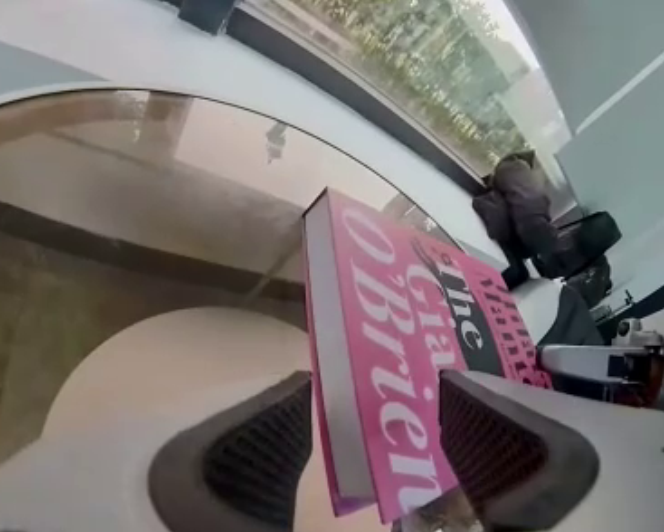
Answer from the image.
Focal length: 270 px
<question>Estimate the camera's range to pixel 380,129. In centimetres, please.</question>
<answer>61.6 centimetres</answer>
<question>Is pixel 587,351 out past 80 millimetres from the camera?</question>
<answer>Yes</answer>
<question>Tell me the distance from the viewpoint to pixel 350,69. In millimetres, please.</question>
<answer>532 millimetres</answer>
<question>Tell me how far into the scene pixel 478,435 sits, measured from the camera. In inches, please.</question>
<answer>3.1 inches</answer>
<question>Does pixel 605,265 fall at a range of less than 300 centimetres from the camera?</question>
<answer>Yes</answer>
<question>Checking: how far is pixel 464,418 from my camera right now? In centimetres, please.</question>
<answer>8.8 centimetres</answer>
